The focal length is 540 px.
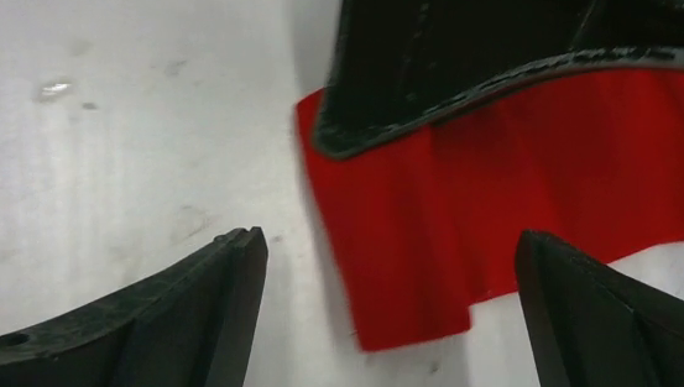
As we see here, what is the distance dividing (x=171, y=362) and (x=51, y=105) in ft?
0.389

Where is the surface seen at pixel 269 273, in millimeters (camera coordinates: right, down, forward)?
(-23, 26, 180)

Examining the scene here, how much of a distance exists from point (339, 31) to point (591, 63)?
7.0 centimetres

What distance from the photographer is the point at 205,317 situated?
110mm

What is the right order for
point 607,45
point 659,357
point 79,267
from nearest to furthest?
point 659,357 → point 607,45 → point 79,267

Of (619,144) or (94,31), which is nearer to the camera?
(94,31)

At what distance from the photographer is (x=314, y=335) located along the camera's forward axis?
17.9 centimetres

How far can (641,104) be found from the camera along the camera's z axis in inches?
8.48

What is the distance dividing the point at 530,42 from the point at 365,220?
8.1cm

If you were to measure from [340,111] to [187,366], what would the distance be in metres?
0.089

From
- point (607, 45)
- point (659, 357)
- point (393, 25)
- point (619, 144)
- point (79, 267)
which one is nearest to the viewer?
point (659, 357)

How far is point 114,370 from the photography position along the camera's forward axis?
0.076m

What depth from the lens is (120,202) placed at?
17.6 cm

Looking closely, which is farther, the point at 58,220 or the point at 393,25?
the point at 58,220

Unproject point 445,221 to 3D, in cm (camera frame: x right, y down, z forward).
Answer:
(3.7, 1.0, 18.6)

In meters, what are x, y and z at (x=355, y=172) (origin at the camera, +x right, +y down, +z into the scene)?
(0.005, -0.007, 0.183)

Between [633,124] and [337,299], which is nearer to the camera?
[337,299]

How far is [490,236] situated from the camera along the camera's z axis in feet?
0.636

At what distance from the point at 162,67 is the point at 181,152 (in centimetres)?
3.0

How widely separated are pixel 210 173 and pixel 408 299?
0.078 metres

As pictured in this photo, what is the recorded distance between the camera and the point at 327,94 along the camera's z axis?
16.5 cm

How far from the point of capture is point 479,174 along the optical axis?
0.648 ft

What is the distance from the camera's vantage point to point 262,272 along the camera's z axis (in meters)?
0.155
